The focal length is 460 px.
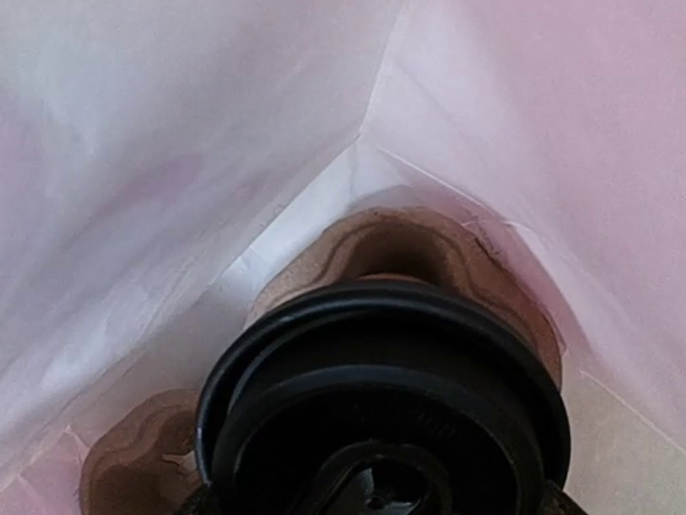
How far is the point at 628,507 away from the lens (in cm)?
17.7

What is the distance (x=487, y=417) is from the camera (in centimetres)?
7.8

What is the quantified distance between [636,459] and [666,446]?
0.018 metres

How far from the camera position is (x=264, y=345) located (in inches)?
3.71

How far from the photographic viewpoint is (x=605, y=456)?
182 mm

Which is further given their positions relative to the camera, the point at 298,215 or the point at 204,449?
the point at 298,215

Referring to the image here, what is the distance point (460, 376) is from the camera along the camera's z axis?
0.267 ft

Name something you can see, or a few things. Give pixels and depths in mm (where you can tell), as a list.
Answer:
- takeout coffee cup (383, 405): 82 mm
- brown pulp carrier (134, 486)

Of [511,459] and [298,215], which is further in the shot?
[298,215]

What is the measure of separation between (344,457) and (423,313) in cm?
3.3

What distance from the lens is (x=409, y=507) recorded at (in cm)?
8.4

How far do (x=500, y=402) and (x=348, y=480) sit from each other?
3.4 cm

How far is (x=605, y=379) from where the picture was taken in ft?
0.606

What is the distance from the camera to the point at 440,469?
3.16 inches

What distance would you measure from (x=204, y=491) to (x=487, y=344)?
0.069 m

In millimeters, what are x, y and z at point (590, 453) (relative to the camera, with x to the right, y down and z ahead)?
(118, 95, 184)

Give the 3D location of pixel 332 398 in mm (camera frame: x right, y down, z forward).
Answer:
(-2, 26, 83)
